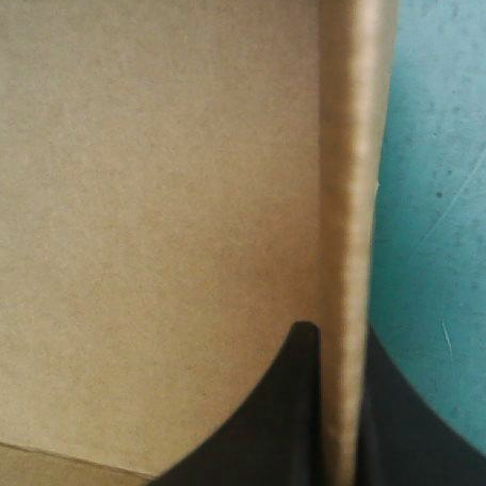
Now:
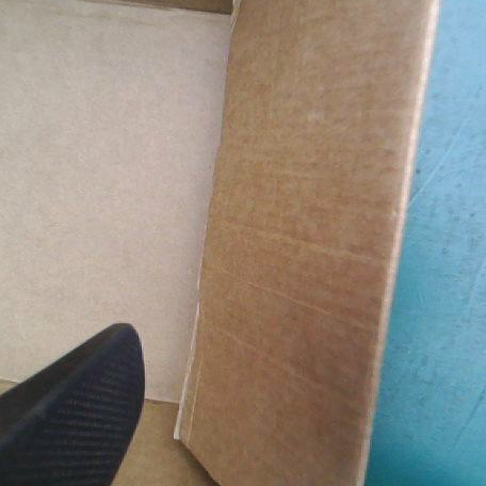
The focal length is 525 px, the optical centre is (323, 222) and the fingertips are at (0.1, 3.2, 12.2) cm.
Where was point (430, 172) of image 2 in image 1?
[453, 195]
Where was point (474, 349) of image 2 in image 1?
out of view
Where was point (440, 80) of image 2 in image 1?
[462, 91]
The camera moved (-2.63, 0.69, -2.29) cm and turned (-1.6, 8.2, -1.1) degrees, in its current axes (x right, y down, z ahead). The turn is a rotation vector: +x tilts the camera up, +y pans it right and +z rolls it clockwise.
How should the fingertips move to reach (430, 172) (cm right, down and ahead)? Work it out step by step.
Match in image 1: (453, 195)
Lens distortion: small
Without the rotation = (453, 195) rotated by (1.6, -8.2, 1.1) degrees = (376, 183)
Disparity in x = 376 − 430 = -54 px
Pixels from centre = 376 − 323 = 53 px
Depth = (focal length × move right − pixels from centre × move ahead) ÷ disparity = (525 × (-2.63) − 53 × (-2.29)) ÷ (-54) = (-1380.75 − (-121.37)) ÷ (-54) = -1259.38 ÷ (-54) = 23.3 cm
Right of the camera = (x − centre x) × depth ÷ focal length = (430 − 323) × 23.3 ÷ 525 = 4.7 cm
Down from the camera = (y − centre y) × depth ÷ focal length = (172 − 222) × 23.3 ÷ 525 = -2.2 cm
From the fingertips = (right, down, depth) − fingertips = (4.7, -2.2, 23.3) − (0.1, 3.2, 12.2) = (4.6, -5.4, 11.1) cm
If I closed now, would that point be between the fingertips? no
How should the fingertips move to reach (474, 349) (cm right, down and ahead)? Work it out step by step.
Match in image 1: out of view, so can't triangulate
Depth by eye ≈ 24.2 cm
Right of the camera = (x − centre x) × depth ÷ focal length = (474 − 323) × 24.2 ÷ 525 = 7.0 cm
Down from the camera = (y − centre y) × depth ÷ focal length = (349 − 222) × 24.2 ÷ 525 = 5.9 cm
From the fingertips = (right, down, depth) − fingertips = (7.0, 5.9, 24.2) − (0.1, 3.2, 12.2) = (6.9, 2.7, 12.0) cm
If I closed now, would that point be between the fingertips? no
